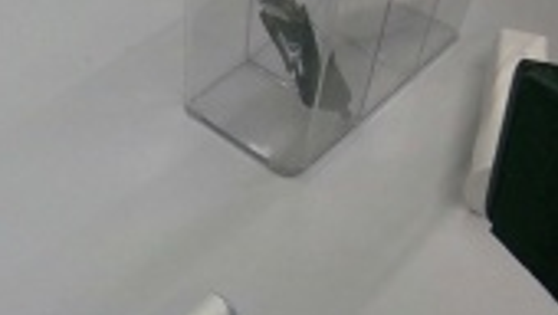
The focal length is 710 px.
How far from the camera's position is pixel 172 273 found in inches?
9.49

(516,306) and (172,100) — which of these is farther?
(172,100)

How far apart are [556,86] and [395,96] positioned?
226mm

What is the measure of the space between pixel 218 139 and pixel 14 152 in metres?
0.082

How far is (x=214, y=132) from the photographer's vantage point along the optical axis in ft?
0.946

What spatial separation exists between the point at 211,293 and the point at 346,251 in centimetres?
5.4

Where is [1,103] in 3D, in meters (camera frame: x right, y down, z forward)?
(-0.117, -0.023, 0.287)

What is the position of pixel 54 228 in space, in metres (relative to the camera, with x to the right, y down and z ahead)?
(-0.081, 0.026, 0.248)

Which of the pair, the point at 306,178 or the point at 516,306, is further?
the point at 306,178

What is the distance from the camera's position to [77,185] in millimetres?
262

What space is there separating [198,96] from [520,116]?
197mm

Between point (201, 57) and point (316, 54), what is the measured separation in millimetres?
53

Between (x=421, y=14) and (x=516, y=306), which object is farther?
(x=421, y=14)

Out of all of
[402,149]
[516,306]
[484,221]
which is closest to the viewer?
[516,306]

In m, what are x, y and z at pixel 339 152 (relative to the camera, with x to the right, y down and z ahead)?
(0.022, -0.002, 0.289)

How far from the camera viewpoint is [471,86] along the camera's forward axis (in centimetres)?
32.3

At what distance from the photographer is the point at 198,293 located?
0.778ft

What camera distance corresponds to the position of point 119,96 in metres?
0.297

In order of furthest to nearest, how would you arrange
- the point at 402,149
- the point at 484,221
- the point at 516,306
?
the point at 402,149
the point at 484,221
the point at 516,306

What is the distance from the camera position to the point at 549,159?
0.299 ft

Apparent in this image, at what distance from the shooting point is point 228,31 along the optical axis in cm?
24.8

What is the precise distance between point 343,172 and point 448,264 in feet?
0.165

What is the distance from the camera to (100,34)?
1.064 ft
